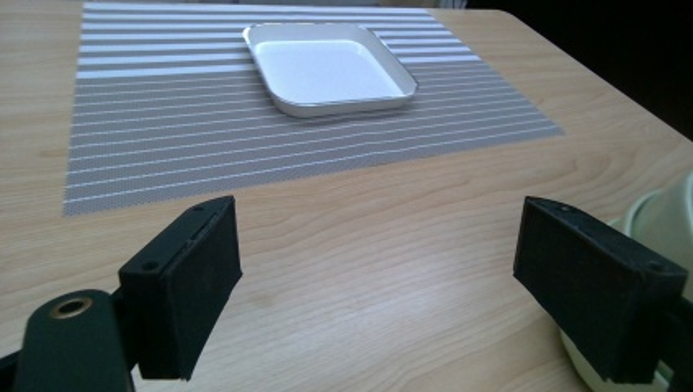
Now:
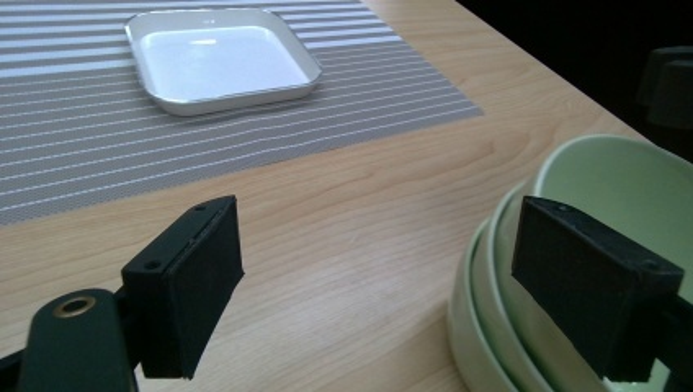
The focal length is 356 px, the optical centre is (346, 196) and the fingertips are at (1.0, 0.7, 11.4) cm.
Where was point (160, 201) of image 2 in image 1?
[288, 190]
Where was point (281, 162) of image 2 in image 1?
[387, 164]
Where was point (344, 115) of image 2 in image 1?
[437, 126]
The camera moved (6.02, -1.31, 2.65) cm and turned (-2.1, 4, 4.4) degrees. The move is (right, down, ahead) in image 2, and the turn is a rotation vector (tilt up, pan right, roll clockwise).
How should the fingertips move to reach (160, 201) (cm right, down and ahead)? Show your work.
Match in image 1: (288, 190)
Lens distortion: small
Without the rotation = (288, 190) rotated by (2.1, -4, -4.4) degrees = (261, 182)
Disparity in x = 261 − 160 = 101 px
Pixels from centre = 261 − 346 = -85 px
Depth = (focal length × move right − pixels from centre × move ahead) ÷ disparity = (356 × 6.02 − (-85) × 2.65) ÷ 101 = (2143.12 − (-225.25)) ÷ 101 = 2368.37 ÷ 101 = 23.4 cm
Right of the camera = (x − centre x) × depth ÷ focal length = (160 − 346) × 23.4 ÷ 356 = -12.2 cm
Down from the camera = (y − centre y) × depth ÷ focal length = (201 − 196) × 23.4 ÷ 356 = 0.3 cm
From the fingertips = (right, down, depth) − fingertips = (-12.2, 0.3, 23.4) − (1.0, 0.7, 11.4) = (-13.2, -0.4, 12.0) cm
Would the fingertips close on that exact spot? no
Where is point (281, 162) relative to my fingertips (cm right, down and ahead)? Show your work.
Match in image 1: (387, 164)
Lens distortion: small
Without the rotation = (387, 164) rotated by (2.1, -4, -4.4) degrees = (359, 149)
Disparity in x = 359 − 281 = 78 px
Pixels from centre = 359 − 346 = 13 px
Depth = (focal length × move right − pixels from centre × move ahead) ÷ disparity = (356 × 6.02 − 13 × 2.65) ÷ 78 = (2143.12 − 34.45) ÷ 78 = 2108.67 ÷ 78 = 27.0 cm
Right of the camera = (x − centre x) × depth ÷ focal length = (281 − 346) × 27.0 ÷ 356 = -4.9 cm
Down from the camera = (y − centre y) × depth ÷ focal length = (162 − 196) × 27.0 ÷ 356 = -2.6 cm
From the fingertips = (right, down, depth) − fingertips = (-4.9, -2.6, 27.0) − (1.0, 0.7, 11.4) = (-5.9, -3.3, 15.6) cm
Would the fingertips close on that exact spot? no
